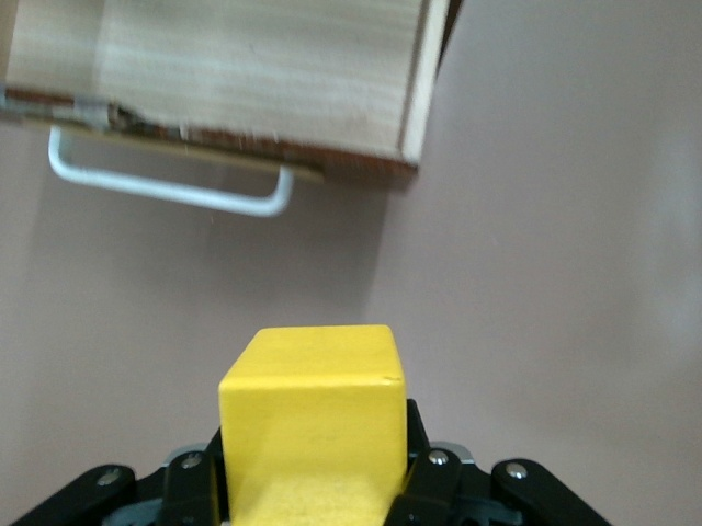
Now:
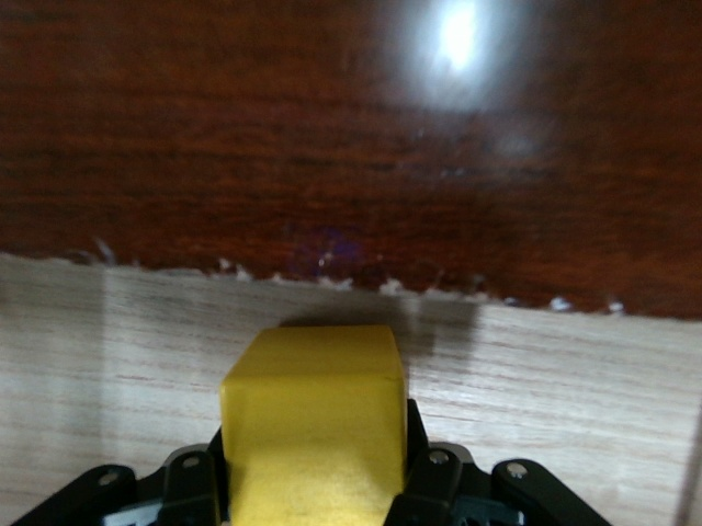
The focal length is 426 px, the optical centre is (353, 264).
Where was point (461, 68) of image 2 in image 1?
out of view
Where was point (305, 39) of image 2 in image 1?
out of view
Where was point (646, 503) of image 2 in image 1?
[384, 124]
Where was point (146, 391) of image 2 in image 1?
[121, 50]
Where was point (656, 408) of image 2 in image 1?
[389, 69]
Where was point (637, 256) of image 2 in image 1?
out of view
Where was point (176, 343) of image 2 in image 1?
[141, 24]
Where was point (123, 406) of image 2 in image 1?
[107, 57]
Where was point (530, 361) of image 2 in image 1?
[323, 40]
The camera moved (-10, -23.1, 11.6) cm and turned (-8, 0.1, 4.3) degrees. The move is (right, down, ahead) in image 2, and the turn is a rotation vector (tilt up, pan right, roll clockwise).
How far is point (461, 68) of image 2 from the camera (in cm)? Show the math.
Match in image 1: out of view, so can't triangulate
Estimated depth ≈ 6.3 cm
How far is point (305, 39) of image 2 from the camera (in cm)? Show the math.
Match in image 1: out of view, so can't triangulate
Estimated depth ≈ 6.4 cm
